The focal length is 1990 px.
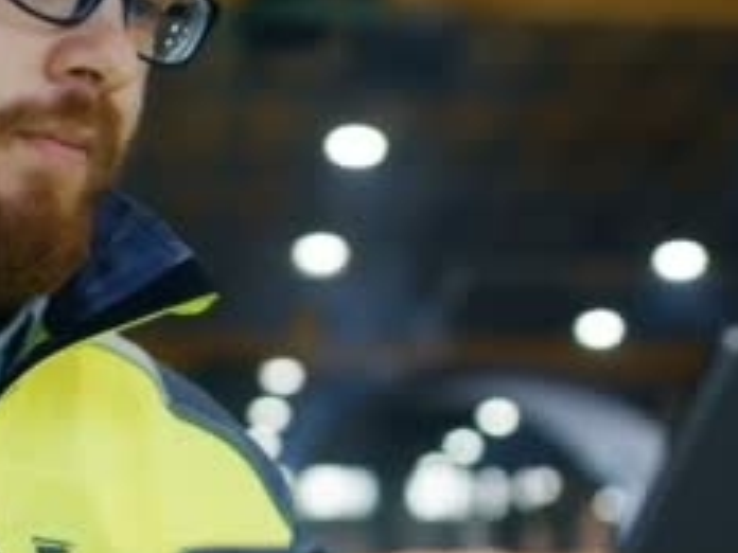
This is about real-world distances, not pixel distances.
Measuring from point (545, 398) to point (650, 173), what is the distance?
2.05 metres

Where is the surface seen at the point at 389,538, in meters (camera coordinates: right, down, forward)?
(0.26, 3.26, 24.70)

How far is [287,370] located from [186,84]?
8.89 feet

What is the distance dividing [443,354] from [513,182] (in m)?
1.77

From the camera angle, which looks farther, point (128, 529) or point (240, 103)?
point (240, 103)

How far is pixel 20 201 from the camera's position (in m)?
1.41

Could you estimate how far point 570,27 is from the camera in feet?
44.2

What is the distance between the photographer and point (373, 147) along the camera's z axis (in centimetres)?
846

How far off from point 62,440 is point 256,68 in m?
12.5

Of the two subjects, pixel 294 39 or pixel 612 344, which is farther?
pixel 612 344

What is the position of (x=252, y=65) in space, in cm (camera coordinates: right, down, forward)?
(-81, -147, 1384)

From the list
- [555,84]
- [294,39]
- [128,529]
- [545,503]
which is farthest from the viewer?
[545,503]

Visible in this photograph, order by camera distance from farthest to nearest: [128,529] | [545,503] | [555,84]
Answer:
[545,503]
[555,84]
[128,529]

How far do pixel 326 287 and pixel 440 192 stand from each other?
1316 millimetres

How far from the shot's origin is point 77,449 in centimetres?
157

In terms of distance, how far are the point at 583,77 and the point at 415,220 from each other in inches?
129

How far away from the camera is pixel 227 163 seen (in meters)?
16.1

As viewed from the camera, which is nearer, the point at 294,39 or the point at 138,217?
the point at 138,217

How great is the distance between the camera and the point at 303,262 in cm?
1287

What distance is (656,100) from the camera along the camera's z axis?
14.8 meters

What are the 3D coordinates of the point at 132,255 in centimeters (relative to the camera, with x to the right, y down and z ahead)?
(-19, -2, 160)

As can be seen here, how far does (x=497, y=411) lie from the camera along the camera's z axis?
18.3 meters

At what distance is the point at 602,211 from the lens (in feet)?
57.3
